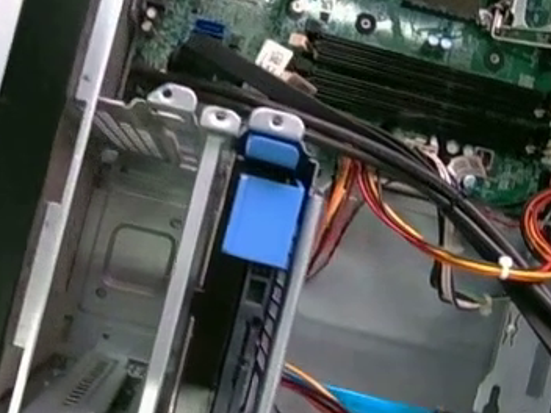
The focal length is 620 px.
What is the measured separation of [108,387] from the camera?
0.274 metres

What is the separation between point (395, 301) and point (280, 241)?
0.601 ft

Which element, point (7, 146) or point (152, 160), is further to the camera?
point (152, 160)

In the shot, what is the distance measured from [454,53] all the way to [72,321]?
0.261 m

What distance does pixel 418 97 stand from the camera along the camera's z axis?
13.64 inches

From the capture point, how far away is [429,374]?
0.363 m

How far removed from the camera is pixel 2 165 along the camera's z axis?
6.85 inches

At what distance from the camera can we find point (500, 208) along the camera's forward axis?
0.354 meters

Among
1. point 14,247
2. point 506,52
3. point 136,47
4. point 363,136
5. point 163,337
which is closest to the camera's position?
point 14,247

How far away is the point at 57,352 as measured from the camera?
334mm

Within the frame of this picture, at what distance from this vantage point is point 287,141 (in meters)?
0.202

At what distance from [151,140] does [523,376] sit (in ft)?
0.694

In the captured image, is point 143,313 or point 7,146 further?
point 143,313

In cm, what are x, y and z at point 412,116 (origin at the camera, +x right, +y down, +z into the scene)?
(7.4, -4.9, 34.5)

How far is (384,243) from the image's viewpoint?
365 millimetres

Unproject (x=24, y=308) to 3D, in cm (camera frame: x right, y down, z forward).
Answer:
(-7.5, 3.1, 17.9)

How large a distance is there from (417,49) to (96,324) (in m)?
0.236
